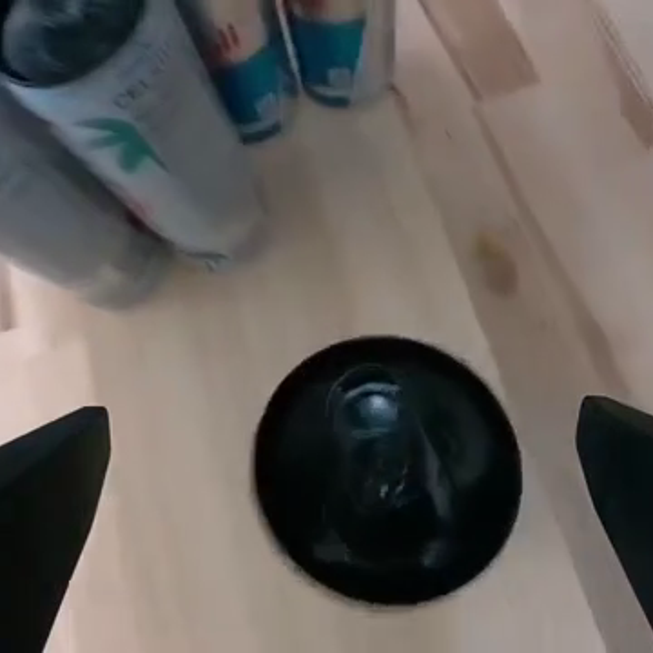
> If the wrist camera rolled 180 degrees about its lens axis, on which side of the silver blue-tabbed can @ [242, 78] would the white can @ [136, 116] appear, right or left?
Right.
> If you ran a tape measure from the lens to each object, which of the white can @ [136, 116] or the silver blue-tabbed can @ [242, 78] would give the smaller reading?
The white can.
> Taking horizontal pixel position as a number rising toward the right, does the silver blue-tabbed can @ [242, 78] score lower than the white can @ [136, 116]?
No.
> Is it true that the silver blue-tabbed can @ [242, 78] is closer to the camera than the white can @ [136, 116]?
No.
